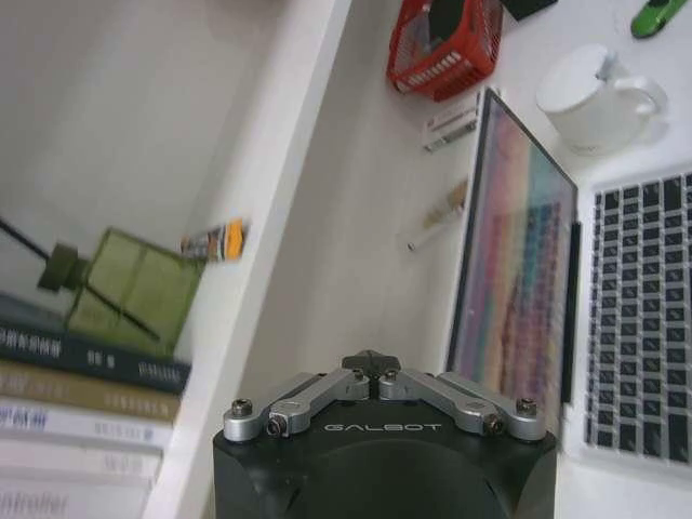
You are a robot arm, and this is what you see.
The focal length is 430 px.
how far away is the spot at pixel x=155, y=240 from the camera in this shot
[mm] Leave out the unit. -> 505
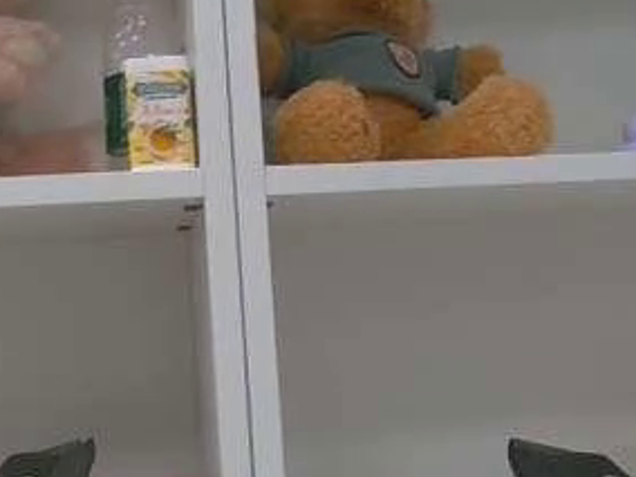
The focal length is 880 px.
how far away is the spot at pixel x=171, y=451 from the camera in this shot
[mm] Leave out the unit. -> 750
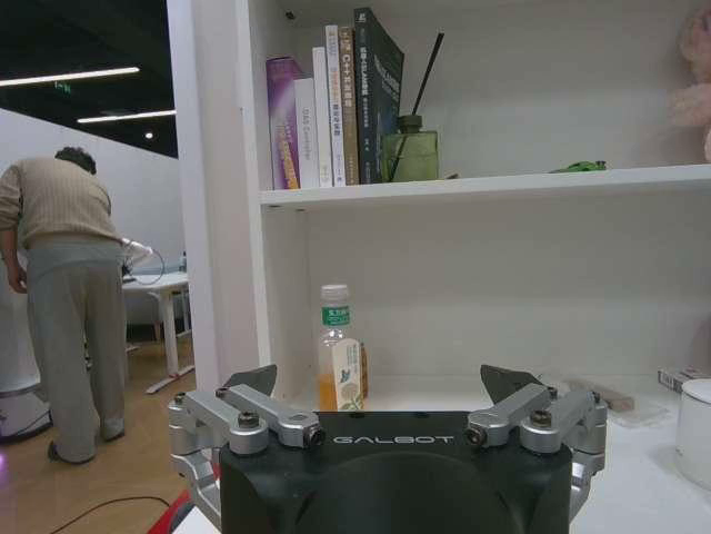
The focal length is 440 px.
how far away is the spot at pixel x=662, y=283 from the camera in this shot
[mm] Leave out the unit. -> 776
